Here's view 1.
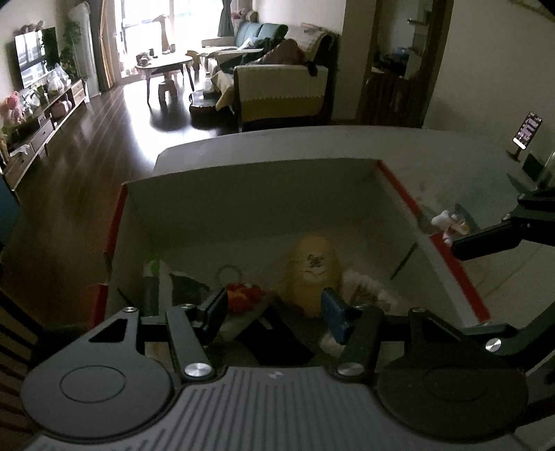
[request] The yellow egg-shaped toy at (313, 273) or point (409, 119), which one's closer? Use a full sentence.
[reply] Measured from the camera, the closer of point (409, 119) and the yellow egg-shaped toy at (313, 273) is the yellow egg-shaped toy at (313, 273).
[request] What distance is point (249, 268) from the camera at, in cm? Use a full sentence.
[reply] Looking through the camera, point (249, 268) is about 29.0 centimeters away.
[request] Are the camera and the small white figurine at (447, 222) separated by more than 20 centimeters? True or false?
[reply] True.
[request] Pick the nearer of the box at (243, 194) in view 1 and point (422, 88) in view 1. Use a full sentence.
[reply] Of the box at (243, 194) in view 1 and point (422, 88) in view 1, nearest the camera position is the box at (243, 194) in view 1.
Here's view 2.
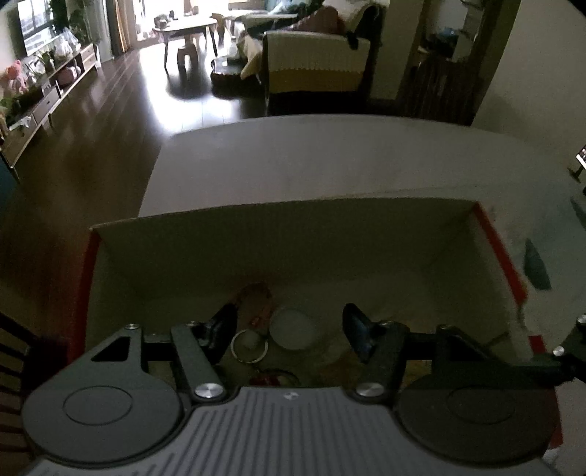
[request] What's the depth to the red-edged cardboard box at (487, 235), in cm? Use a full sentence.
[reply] The estimated depth of the red-edged cardboard box at (487, 235) from the camera is 16.8 centimeters.
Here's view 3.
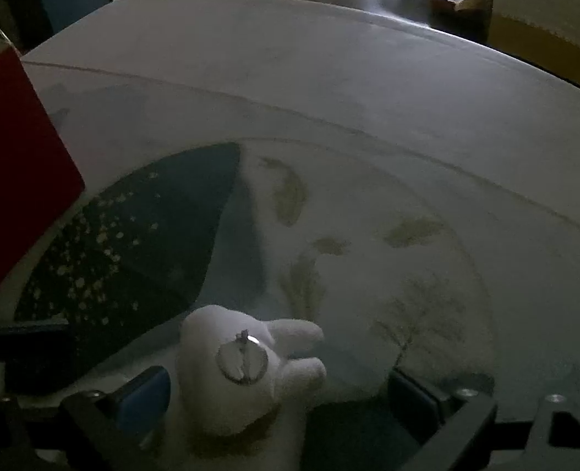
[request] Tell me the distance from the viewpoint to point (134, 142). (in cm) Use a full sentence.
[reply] Measured from the camera, point (134, 142) is 25.8 centimeters away.
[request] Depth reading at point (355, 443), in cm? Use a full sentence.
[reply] The z-distance from the camera to point (355, 443) is 14.5 centimeters.
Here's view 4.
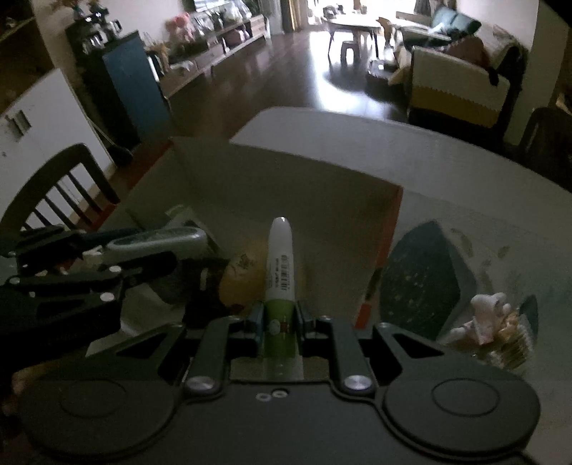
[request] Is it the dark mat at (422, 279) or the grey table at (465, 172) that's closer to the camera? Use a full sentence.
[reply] When the dark mat at (422, 279) and the grey table at (465, 172) are compared by distance to the camera, the closer is the dark mat.
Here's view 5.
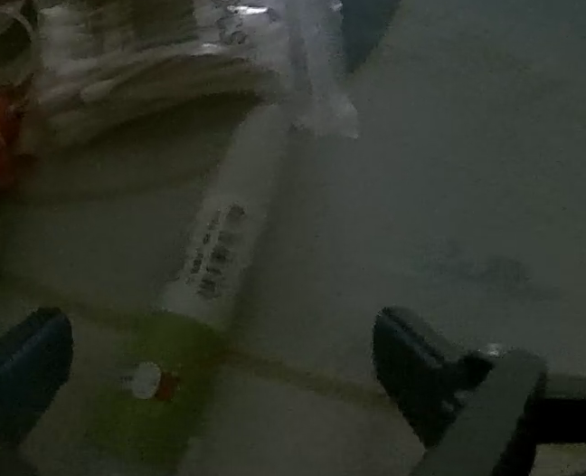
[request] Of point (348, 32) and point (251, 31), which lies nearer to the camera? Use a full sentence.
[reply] Of point (348, 32) and point (251, 31), nearest the camera position is point (251, 31).
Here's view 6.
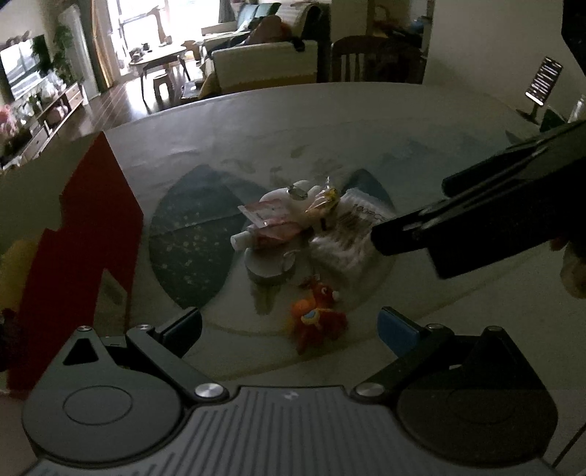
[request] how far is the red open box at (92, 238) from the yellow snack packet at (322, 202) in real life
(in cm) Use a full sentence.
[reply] The real-world distance between the yellow snack packet at (322, 202) and the red open box at (92, 238) is approximately 17.9 centimeters.
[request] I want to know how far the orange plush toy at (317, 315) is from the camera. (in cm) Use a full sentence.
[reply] The depth of the orange plush toy at (317, 315) is 17.5 centimeters.
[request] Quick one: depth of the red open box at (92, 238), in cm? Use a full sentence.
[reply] Seen from the camera, the red open box at (92, 238) lies at a depth of 15.7 centimeters.
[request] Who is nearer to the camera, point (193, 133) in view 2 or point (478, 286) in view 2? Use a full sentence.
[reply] Looking at point (193, 133) in view 2 and point (478, 286) in view 2, the camera sits closer to point (478, 286) in view 2.
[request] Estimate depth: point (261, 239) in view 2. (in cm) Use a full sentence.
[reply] The distance between the camera and point (261, 239) in view 2 comes out to 18.0 centimeters.
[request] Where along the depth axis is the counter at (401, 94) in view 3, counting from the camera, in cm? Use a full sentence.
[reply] Along the camera's viewing axis, the counter at (401, 94) in view 3 is 27.3 centimeters out.
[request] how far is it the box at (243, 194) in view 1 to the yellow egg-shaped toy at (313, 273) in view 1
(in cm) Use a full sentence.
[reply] A string stretched from the box at (243, 194) in view 1 to the yellow egg-shaped toy at (313, 273) in view 1 would measure 11.6 centimeters.
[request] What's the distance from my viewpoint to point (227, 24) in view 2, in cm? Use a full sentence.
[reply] The distance between the camera and point (227, 24) in view 2 comes out to 277.2 centimeters.
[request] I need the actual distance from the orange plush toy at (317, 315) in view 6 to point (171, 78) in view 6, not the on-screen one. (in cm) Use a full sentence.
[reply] From the orange plush toy at (317, 315) in view 6 to point (171, 78) in view 6 it is 375.1 centimeters.
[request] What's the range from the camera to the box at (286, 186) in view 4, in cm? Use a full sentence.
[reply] Measured from the camera, the box at (286, 186) in view 4 is 28.6 centimeters away.
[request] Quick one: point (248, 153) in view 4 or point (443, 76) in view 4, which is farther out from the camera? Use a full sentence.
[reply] Checking point (443, 76) in view 4 against point (248, 153) in view 4, the farther from the camera turns out to be point (443, 76) in view 4.
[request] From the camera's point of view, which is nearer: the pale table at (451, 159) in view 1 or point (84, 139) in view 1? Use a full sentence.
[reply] Looking at the pale table at (451, 159) in view 1 and point (84, 139) in view 1, what sits nearer the lens is the pale table at (451, 159) in view 1.
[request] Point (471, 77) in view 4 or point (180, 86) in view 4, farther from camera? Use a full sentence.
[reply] Comparing how far point (471, 77) in view 4 and point (180, 86) in view 4 are from the camera, the farther is point (180, 86) in view 4.
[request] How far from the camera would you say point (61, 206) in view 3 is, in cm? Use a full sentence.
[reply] The camera sees point (61, 206) in view 3 at a depth of 22.2 centimeters.
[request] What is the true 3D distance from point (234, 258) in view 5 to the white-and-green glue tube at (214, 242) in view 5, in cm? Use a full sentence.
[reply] The Euclidean distance from point (234, 258) in view 5 to the white-and-green glue tube at (214, 242) in view 5 measures 0.6 centimeters.
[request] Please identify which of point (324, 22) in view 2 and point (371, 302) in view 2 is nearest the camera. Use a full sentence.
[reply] Looking at point (324, 22) in view 2 and point (371, 302) in view 2, the camera sits closer to point (371, 302) in view 2.
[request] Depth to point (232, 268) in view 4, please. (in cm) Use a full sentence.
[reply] The range from the camera to point (232, 268) in view 4 is 22.7 centimeters.
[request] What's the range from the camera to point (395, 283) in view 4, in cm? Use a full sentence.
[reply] In camera coordinates, point (395, 283) in view 4 has a depth of 27.9 centimeters.
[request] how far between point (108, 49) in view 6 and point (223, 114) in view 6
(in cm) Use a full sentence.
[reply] The Euclidean distance from point (108, 49) in view 6 to point (223, 114) in view 6 measures 470.4 centimeters.
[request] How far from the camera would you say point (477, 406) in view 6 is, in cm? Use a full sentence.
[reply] Point (477, 406) in view 6 is at a depth of 4.3 centimeters.
